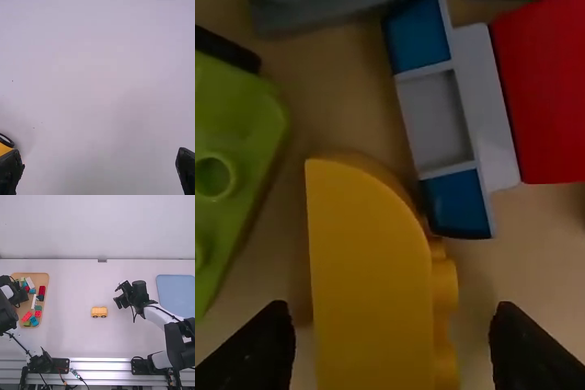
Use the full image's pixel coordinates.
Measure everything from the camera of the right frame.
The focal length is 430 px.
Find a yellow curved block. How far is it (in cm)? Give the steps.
Pixel: (370, 287)
Edges: (311, 294), (458, 287)
Apparent size = sqrt((458 - 311)^2 + (294 - 287)^2) = 147 px
True size: about 2.4 cm
Distance from the camera = focal length * true size / apparent size = 430 * 2.4 / 147 = 7.0 cm
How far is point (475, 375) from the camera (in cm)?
10.3
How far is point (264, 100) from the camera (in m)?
0.077
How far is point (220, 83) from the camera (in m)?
0.071
